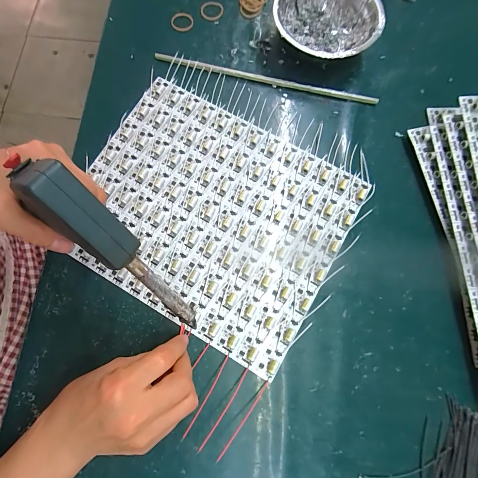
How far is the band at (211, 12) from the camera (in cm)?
38.7
